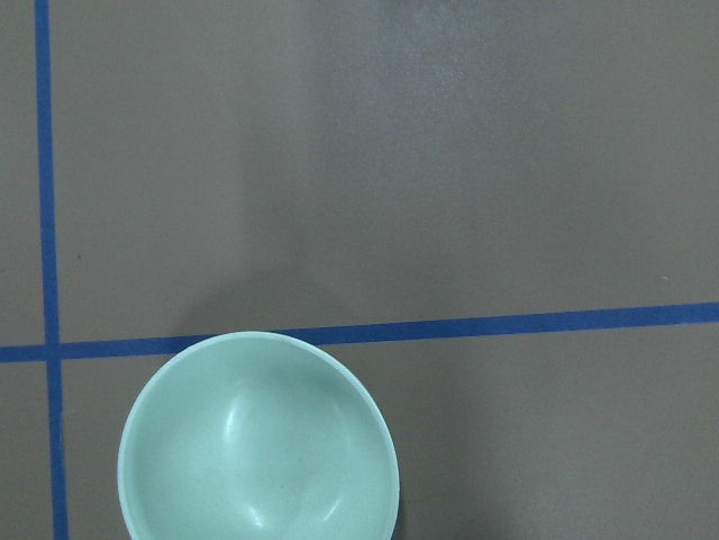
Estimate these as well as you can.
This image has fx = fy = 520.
Q: Estimate depth: the point at [619, 80]. (Unit: centimeters) Reply in plain English.
A: Roughly 27.6 centimetres from the viewpoint.
Q: How far is the point at [67, 297] from where the picture was taken in centimeters? Reply in plain English.
A: The depth is 31.8 centimetres.
Q: Quick one: depth of the point at [525, 398] in centimeters? Reply in plain English.
A: Looks like 27.8 centimetres.
Q: Can you tell how far the point at [579, 221] is from the camera in centimeters? Reply in plain English.
A: Depth: 27.7 centimetres.
Q: Depth to the point at [469, 444], please. (Unit: centimeters) Reply in plain English.
A: I'd say 28.2 centimetres.
